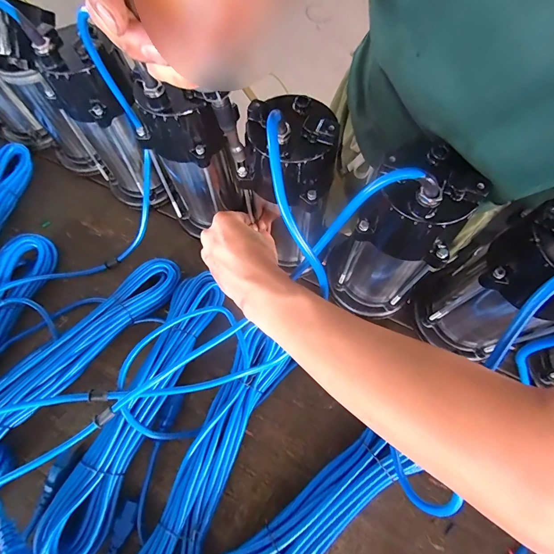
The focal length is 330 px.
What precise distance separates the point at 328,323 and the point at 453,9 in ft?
0.771

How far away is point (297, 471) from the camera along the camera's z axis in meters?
0.401

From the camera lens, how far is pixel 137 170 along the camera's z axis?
471mm

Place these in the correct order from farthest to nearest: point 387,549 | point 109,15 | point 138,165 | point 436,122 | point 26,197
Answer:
point 26,197 → point 138,165 → point 387,549 → point 436,122 → point 109,15

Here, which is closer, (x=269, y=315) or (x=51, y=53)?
(x=269, y=315)

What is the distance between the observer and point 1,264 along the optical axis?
453 mm

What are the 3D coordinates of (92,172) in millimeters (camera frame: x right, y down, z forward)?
(-317, -179, 564)

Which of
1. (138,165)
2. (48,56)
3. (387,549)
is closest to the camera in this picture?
(48,56)

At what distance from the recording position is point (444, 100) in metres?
0.264

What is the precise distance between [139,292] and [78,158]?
0.942 feet

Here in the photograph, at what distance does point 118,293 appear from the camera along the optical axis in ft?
1.452

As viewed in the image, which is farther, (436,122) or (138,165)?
(138,165)

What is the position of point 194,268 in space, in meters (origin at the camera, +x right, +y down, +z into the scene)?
(-0.130, -0.014, 0.517)

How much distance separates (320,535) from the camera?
0.338m

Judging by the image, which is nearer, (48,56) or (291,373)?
(48,56)

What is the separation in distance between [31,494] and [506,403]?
51.4 centimetres

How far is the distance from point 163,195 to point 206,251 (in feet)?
0.756

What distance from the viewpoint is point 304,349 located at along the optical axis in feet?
0.822

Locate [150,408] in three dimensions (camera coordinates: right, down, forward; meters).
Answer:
(-0.151, 0.157, 0.393)

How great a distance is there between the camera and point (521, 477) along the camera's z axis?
149 millimetres

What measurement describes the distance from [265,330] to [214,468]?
0.193 meters

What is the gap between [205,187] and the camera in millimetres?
446

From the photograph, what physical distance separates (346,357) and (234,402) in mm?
207
